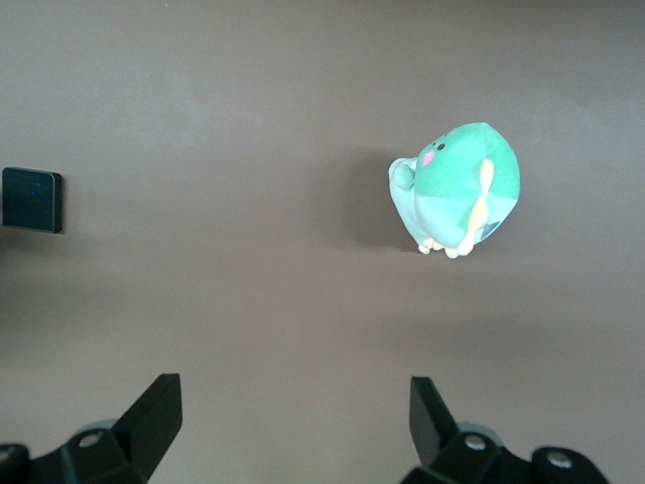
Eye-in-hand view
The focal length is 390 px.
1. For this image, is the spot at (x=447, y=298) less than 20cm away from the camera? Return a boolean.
False
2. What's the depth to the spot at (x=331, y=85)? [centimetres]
Roughly 52.0cm.
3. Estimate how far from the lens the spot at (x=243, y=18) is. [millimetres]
That's 507mm.
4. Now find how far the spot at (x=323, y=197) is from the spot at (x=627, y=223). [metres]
Just about 0.431m.
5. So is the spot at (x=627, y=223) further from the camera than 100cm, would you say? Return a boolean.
False
